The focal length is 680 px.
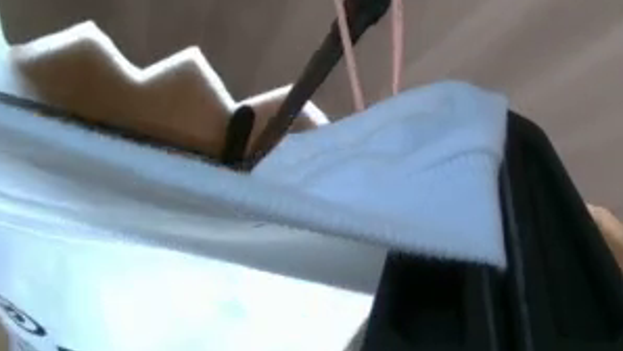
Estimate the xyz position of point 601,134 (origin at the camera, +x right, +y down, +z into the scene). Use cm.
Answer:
(47.4, -6.7, 105.7)

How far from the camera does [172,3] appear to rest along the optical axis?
110.4 centimetres

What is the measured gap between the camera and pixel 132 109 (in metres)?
1.322

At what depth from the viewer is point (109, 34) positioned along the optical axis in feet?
4.126

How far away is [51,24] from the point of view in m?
1.237

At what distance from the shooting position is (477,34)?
2.982 feet

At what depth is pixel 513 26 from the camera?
2.822 ft

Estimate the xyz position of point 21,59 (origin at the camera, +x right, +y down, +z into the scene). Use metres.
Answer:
(-0.499, -0.206, 1.291)

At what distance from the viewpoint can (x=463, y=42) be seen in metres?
0.939

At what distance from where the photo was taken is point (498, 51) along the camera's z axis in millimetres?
935

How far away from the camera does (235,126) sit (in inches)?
52.92
